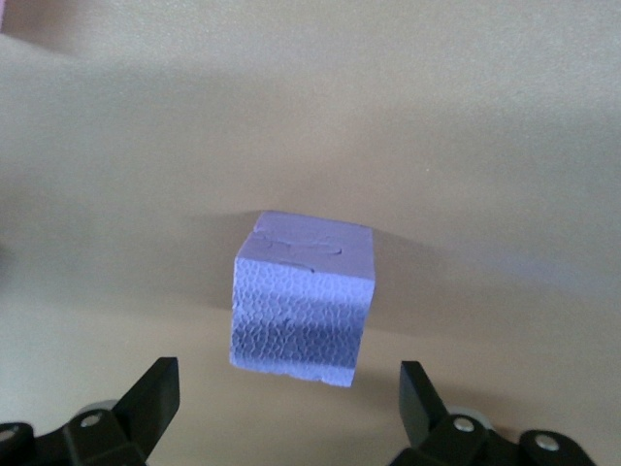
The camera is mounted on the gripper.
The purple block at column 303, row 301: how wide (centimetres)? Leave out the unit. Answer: 5.7
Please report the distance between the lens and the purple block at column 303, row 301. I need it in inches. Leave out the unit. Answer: 6.2
